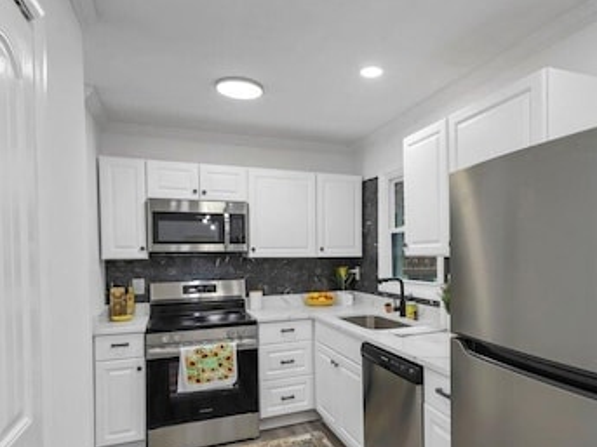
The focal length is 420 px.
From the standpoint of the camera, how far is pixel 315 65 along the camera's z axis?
2505mm

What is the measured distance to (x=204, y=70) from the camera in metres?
2.65

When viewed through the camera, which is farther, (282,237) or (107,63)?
(282,237)

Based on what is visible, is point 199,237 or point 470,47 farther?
point 199,237

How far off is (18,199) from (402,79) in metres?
2.19

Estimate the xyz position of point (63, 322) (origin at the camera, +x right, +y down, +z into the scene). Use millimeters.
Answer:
(-780, 345, 1496)

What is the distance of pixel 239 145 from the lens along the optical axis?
3.98 m

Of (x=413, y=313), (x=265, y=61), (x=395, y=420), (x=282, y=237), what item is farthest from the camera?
(x=282, y=237)

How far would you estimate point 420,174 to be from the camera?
2.38 metres

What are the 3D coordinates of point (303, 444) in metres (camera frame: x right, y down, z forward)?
(0.06, 1.61, 2.93)

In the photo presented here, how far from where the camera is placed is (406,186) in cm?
255

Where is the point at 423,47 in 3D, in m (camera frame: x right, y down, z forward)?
(0.68, -0.92, 2.23)

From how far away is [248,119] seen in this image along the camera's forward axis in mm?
3529

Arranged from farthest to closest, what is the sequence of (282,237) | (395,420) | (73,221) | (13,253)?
(282,237), (395,420), (73,221), (13,253)

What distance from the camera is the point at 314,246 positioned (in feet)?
12.6

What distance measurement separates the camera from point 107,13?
2.11m

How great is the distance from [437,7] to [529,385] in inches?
64.3

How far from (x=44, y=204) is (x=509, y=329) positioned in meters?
1.37

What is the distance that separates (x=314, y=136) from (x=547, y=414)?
3.30 m

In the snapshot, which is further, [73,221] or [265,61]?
[265,61]

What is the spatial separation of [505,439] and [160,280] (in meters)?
3.14

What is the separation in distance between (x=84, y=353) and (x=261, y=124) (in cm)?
238

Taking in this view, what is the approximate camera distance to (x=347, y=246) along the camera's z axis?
395 centimetres
